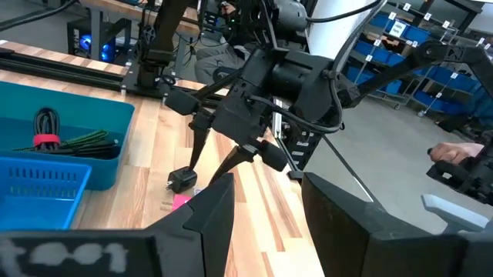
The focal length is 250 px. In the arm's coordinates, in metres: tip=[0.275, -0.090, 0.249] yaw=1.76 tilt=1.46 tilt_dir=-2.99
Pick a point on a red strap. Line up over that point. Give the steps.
Red strap: at (41, 138)
Where the gripper would land: below the image
Gap right in the image ≈ -0.283 m
Gap up in the image ≈ 0.252 m
Image right, in the arm's axes = (cos(yaw), sin(yaw)) = (cos(1.76), sin(1.76)) = (-0.188, 0.982)
Image up, in the arm's axes = (-sin(yaw), cos(yaw)) = (-0.982, -0.188)
Move = gap right * image right + gap up * image up = -0.283 * (-0.188, 0.982) + 0.252 * (-0.982, -0.188) = (-0.194, -0.325) m
Goal = tip + move = (0.275, -0.090) + (-0.194, -0.325) = (0.081, -0.415) m
Distance to move = sqrt((-0.194)^2 + (-0.325)^2) = 0.378 m
Lined up before the move (within 0.02 m)? 0.378 >= 0.02, so no
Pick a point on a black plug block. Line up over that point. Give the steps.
Black plug block: at (182, 178)
Where the gripper would land: below the image
Gap right in the image ≈ -0.062 m
Gap up in the image ≈ 0.259 m
Image right, in the arm's axes = (cos(yaw), sin(yaw)) = (cos(1.76), sin(1.76)) = (-0.188, 0.982)
Image up, in the arm's axes = (-sin(yaw), cos(yaw)) = (-0.982, -0.188)
Move = gap right * image right + gap up * image up = -0.062 * (-0.188, 0.982) + 0.259 * (-0.982, -0.188) = (-0.243, -0.110) m
Goal = tip + move = (0.275, -0.090) + (-0.243, -0.110) = (0.032, -0.200) m
Distance to move = sqrt((-0.243)^2 + (-0.110)^2) = 0.267 m
Lined up before the move (within 0.02 m)? 0.267 >= 0.02, so no
